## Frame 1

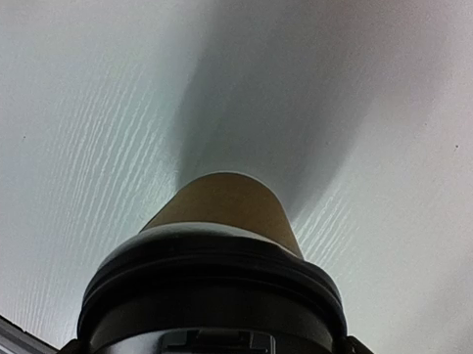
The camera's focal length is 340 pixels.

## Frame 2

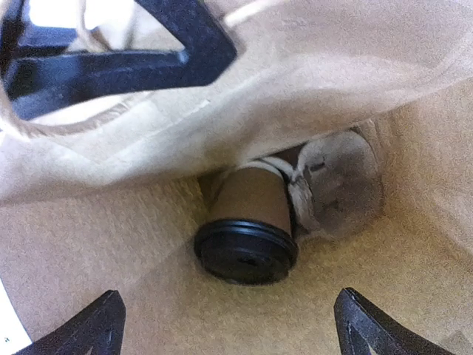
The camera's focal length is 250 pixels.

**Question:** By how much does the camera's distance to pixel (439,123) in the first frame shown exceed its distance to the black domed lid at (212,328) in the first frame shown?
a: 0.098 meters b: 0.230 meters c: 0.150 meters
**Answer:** a

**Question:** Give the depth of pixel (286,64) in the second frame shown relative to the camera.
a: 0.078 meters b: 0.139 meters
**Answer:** a

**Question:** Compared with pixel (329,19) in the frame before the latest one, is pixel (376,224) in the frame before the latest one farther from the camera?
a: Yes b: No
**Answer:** a

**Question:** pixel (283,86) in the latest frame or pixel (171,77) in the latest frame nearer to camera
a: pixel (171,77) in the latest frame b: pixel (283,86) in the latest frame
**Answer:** a

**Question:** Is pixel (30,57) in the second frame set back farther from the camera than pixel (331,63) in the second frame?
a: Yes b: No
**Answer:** b

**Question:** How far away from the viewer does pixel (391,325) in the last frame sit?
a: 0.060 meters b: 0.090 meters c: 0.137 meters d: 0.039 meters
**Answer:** a

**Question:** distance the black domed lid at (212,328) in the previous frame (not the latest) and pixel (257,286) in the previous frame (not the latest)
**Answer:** 0.015 meters

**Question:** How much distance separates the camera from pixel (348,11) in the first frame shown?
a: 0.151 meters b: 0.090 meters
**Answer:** a

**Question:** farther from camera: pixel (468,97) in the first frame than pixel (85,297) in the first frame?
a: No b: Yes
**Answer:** b

